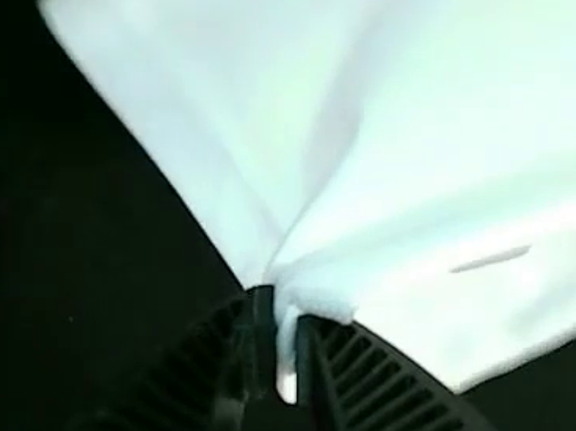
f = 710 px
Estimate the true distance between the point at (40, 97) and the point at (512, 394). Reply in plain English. The Euclidean distance from the point at (40, 97) to the point at (512, 394) measures 17 centimeters.
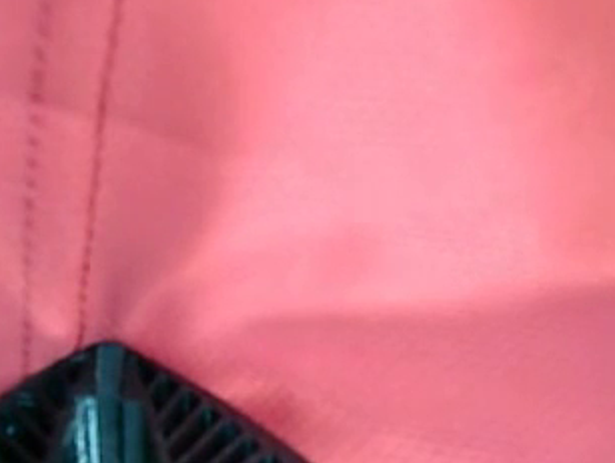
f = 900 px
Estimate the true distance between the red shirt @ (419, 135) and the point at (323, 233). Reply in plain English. The Euclidean distance from the red shirt @ (419, 135) to the point at (323, 233) measures 2 centimeters.
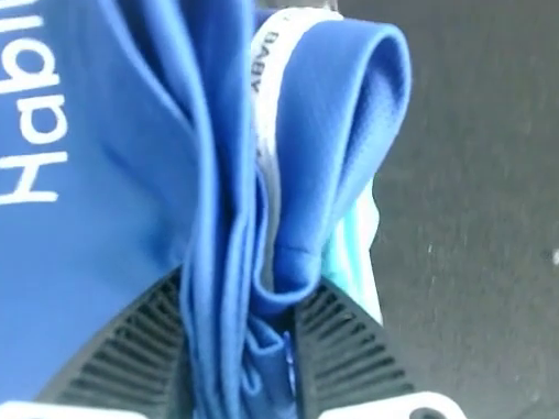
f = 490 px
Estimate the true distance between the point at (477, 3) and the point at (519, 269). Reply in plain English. The Euclidean distance from the point at (477, 3) to the point at (519, 269) measures 14 centimeters.
